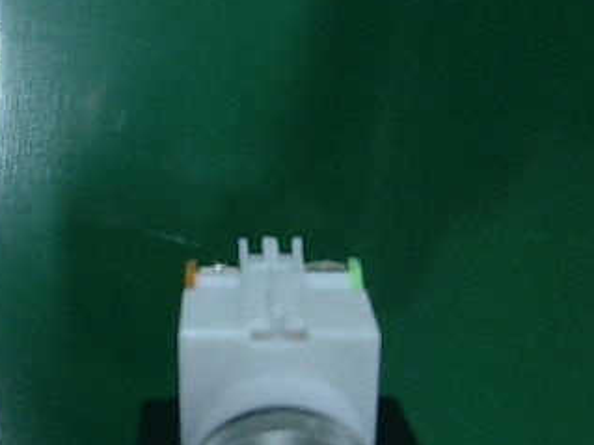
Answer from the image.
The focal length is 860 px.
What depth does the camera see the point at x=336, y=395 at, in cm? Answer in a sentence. I'd say 13.2 cm.
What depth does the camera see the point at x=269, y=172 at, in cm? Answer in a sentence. I'd say 18.6 cm.
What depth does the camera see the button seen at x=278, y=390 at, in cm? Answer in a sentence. I'd say 12.8 cm.
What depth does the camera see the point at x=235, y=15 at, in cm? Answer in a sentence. I'd say 17.5 cm.
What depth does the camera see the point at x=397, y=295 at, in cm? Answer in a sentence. I'd say 19.8 cm.
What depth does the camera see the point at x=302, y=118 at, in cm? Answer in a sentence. I'd say 18.4 cm.
